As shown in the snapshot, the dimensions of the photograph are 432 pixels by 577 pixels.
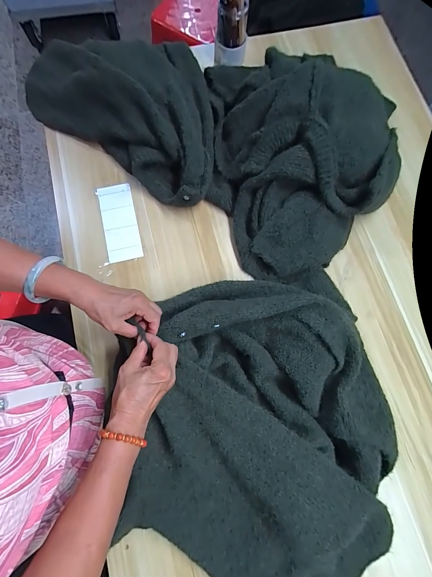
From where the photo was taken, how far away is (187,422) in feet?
1.420

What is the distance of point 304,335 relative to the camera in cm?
43.3

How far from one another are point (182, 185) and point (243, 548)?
66.9 centimetres

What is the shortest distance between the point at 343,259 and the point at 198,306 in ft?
1.156

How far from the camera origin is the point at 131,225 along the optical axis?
1.806 feet

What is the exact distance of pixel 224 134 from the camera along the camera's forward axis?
0.562 metres

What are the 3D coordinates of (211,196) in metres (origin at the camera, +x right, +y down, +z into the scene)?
(-0.011, -0.210, 0.556)

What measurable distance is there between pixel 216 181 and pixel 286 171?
0.170 m

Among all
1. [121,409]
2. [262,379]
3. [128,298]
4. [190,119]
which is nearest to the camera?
[121,409]

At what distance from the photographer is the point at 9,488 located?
0.182m

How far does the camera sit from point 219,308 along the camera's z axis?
0.431m

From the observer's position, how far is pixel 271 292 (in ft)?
1.582

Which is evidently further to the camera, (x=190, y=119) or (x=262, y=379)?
(x=190, y=119)

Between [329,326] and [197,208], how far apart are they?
0.372 metres

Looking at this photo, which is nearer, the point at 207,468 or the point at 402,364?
the point at 207,468

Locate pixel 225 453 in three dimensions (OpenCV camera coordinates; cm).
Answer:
(1.7, 28.5, 41.8)

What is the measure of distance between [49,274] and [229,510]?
0.488 m

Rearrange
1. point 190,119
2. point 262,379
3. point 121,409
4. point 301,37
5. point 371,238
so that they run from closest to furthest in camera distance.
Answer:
1. point 121,409
2. point 262,379
3. point 190,119
4. point 371,238
5. point 301,37

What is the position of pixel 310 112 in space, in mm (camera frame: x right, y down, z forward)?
(184, -342, 470)

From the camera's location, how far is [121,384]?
319 mm

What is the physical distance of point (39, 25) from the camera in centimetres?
138.9

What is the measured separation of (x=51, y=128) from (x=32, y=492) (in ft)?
2.373

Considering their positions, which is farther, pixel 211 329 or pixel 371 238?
pixel 371 238
